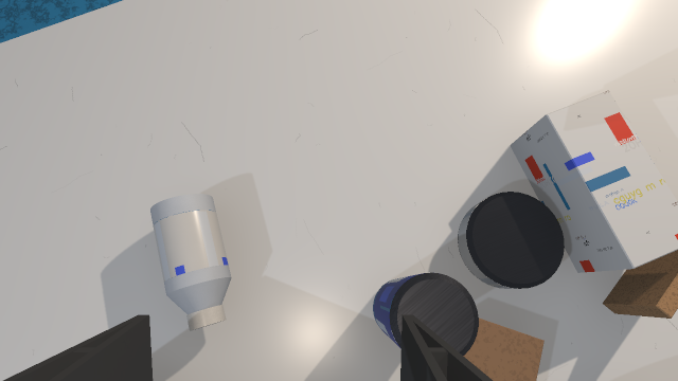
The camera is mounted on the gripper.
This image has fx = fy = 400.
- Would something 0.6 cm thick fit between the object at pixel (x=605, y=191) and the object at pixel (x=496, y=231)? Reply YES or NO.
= YES
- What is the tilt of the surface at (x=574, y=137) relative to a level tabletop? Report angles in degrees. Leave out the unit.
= 0
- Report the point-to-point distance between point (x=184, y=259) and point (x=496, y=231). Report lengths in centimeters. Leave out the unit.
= 26.3
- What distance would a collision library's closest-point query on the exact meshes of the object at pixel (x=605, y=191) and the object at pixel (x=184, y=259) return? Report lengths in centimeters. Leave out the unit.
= 29.2
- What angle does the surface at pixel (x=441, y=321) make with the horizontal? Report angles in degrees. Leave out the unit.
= 0
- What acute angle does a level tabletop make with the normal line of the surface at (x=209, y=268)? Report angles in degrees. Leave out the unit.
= 50
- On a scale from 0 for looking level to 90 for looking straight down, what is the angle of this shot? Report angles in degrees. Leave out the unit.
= 76
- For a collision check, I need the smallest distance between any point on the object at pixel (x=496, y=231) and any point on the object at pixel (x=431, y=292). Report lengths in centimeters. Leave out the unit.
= 4.5
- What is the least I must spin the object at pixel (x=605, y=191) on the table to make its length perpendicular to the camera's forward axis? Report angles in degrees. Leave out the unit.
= 68
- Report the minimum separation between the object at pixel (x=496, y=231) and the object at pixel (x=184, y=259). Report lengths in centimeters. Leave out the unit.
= 20.8
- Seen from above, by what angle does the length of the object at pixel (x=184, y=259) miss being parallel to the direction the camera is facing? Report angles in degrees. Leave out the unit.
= 16
